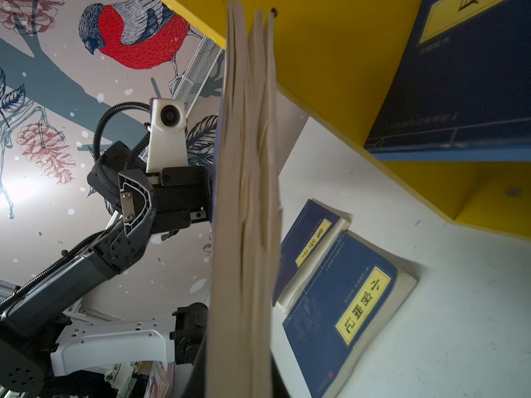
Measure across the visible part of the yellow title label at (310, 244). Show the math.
Physical size ~ 9.2 cm
Edges: (297, 264), (328, 220)
Size in pixels = sqrt((328 - 297)**2 + (264 - 220)**2) = 54 px
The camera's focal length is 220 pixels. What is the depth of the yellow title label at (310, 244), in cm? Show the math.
Depth = focal length * physical size / size in pixels = 220 * 9.2 / 54 = 37.5 cm
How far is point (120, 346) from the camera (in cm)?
37.8
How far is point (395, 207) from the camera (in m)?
0.311
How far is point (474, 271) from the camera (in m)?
0.212
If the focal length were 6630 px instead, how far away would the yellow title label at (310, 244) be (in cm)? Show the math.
Depth = focal length * physical size / size in pixels = 6630 * 9.2 / 54 = 1129.6 cm
